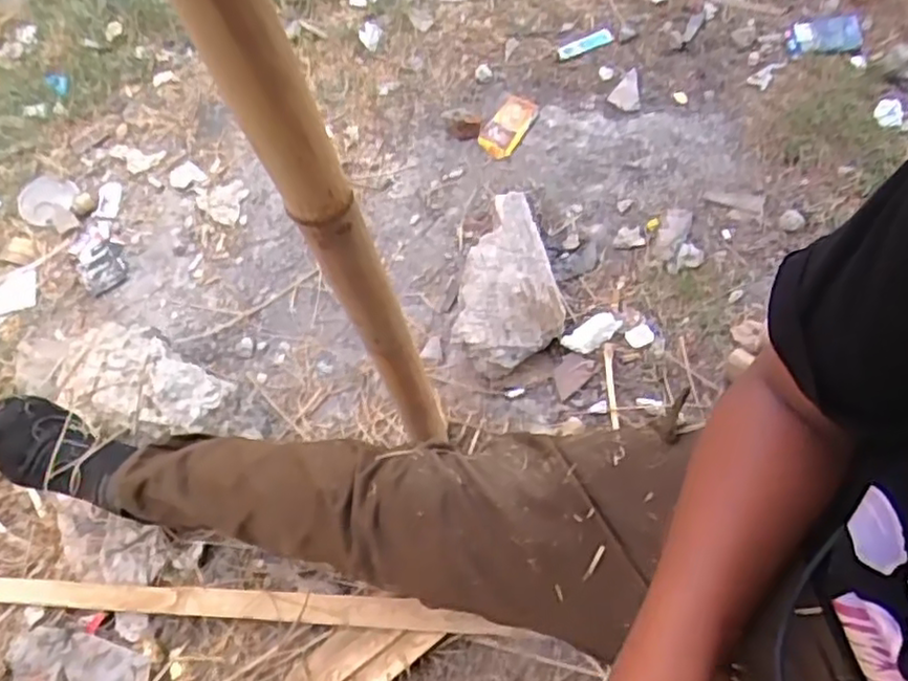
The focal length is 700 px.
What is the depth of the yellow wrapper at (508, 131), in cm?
111.0
